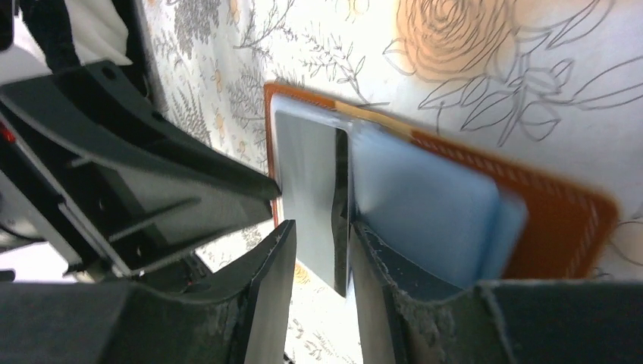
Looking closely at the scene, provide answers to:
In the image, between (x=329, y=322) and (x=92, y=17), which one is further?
(x=92, y=17)

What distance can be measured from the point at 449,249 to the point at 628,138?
0.055 m

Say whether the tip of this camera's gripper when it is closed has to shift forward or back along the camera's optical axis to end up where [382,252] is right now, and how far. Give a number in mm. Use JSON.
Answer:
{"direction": "back", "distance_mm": 49}

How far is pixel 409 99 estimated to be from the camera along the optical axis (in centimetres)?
11.5

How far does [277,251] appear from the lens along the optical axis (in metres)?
0.101

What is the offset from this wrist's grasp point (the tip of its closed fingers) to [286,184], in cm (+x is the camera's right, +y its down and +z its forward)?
(-2.0, -1.9, 3.1)

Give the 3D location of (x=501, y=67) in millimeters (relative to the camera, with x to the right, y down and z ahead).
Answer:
(48, -32, 88)

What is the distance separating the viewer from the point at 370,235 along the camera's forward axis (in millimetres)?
117

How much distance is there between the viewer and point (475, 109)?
9.7 cm

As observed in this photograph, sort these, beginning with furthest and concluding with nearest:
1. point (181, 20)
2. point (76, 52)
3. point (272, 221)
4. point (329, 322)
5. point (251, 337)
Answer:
point (76, 52) → point (181, 20) → point (272, 221) → point (329, 322) → point (251, 337)

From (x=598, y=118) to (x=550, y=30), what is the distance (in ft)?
0.077

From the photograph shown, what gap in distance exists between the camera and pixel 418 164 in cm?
11.0

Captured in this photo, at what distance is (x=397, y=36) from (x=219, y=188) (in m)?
0.102

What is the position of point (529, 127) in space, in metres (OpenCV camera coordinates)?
(0.054, -0.015, 0.086)

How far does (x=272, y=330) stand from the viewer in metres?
0.087

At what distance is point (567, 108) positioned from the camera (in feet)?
0.257

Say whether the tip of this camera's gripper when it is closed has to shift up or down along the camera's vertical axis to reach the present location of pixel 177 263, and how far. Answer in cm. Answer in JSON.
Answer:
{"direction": "down", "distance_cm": 10.5}

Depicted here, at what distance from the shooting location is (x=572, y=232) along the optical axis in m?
0.084

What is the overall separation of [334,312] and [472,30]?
0.161 meters

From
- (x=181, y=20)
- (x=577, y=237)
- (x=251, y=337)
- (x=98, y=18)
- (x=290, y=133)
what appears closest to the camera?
(x=251, y=337)

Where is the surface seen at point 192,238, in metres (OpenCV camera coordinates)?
(-0.069, 0.028, 0.171)

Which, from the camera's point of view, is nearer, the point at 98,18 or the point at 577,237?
the point at 577,237

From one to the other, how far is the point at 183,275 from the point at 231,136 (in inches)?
13.52

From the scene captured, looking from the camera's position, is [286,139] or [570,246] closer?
[570,246]

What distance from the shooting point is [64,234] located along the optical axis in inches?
6.13

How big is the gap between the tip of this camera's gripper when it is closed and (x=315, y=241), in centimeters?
2.7
